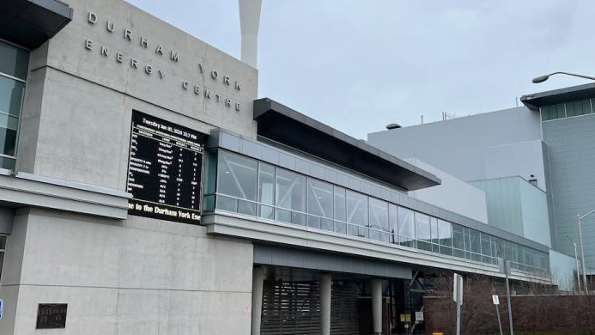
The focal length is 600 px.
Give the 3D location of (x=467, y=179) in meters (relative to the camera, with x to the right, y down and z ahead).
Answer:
(21.97, 1.51, 77.09)

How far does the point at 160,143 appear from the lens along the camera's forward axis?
22.9 m

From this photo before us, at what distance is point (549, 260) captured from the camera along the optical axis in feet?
196

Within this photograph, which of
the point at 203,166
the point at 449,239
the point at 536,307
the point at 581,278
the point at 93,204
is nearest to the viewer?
the point at 93,204

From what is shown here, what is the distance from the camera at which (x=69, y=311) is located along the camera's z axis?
741 inches

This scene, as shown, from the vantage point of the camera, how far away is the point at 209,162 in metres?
24.7

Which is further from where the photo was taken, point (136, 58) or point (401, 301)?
point (401, 301)

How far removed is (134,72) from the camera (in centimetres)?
2216

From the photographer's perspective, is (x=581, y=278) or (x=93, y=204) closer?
(x=93, y=204)

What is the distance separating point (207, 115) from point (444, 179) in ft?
116

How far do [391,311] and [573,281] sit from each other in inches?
1093

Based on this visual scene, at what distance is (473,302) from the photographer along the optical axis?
111 ft

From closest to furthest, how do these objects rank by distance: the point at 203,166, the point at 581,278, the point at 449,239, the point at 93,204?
the point at 93,204 < the point at 203,166 < the point at 449,239 < the point at 581,278

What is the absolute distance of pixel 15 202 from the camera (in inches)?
689

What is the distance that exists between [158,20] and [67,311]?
36.8 feet

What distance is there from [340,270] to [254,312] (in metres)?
5.28

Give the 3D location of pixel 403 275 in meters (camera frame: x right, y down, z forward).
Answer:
(6.54, 6.66, 37.28)

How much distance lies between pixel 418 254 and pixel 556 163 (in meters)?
43.3

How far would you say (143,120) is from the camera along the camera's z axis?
73.5 feet

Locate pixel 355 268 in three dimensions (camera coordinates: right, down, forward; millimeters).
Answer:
(3148, 5412, 32497)

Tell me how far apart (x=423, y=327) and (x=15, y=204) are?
3049 cm

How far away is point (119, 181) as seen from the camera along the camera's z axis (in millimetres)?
20961

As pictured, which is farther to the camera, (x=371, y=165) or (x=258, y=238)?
(x=371, y=165)
